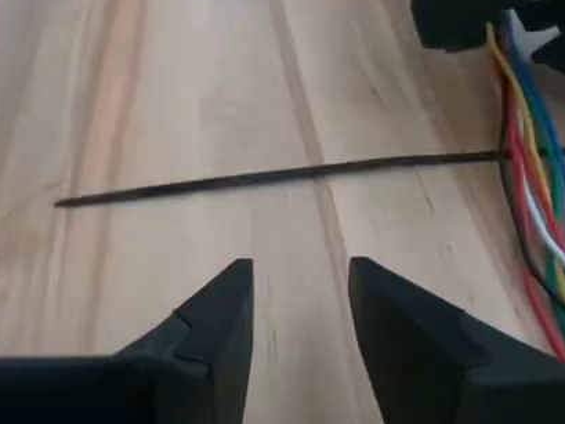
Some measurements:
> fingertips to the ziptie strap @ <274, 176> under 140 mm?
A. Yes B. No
A
